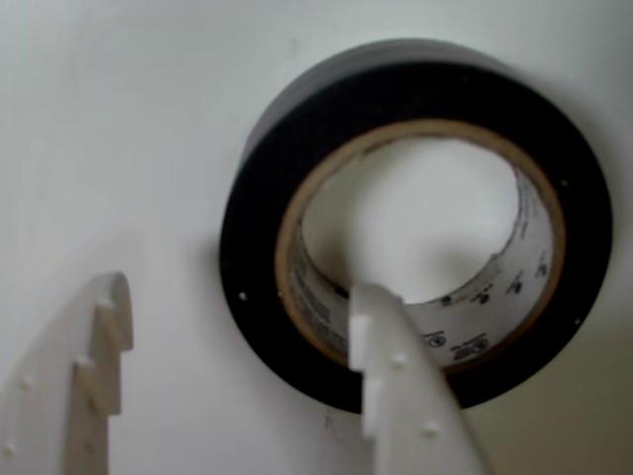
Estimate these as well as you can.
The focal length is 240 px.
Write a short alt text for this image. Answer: Robot gripper above a roll of black tape on a plain white surface.
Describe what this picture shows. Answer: A roll of black tape lies on a pale surface, with two notched gripper fingers reaching in from the bottom edge, one of them over the roll.
What's the distance to point (158, 269) from the camera position, in meters? Answer: 0.133
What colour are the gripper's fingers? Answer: White
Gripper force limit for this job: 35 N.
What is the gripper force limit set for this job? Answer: 35 N
